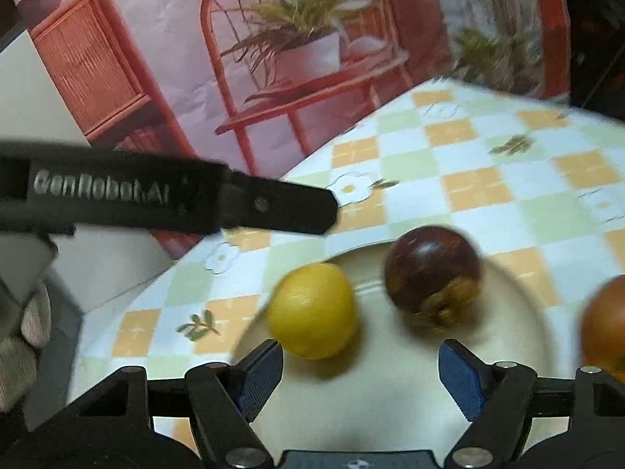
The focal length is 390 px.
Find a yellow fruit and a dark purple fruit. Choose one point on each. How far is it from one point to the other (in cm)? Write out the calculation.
Yellow fruit: at (310, 313), depth ≈ 21.3 cm
Dark purple fruit: at (431, 266), depth ≈ 19.8 cm
Gap across the image ≈ 7.0 cm
Depth gap = 21.3 − 19.8 = 1.5 cm
Straight-line distance = √(gap across the image² + depth gap²) = √(7.0² + 1.5²) = 7.2 cm
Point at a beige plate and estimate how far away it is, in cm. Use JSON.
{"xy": [374, 397], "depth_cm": 21.3}
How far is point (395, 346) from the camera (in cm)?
23.3
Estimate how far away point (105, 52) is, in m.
0.57
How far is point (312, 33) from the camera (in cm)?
70.9
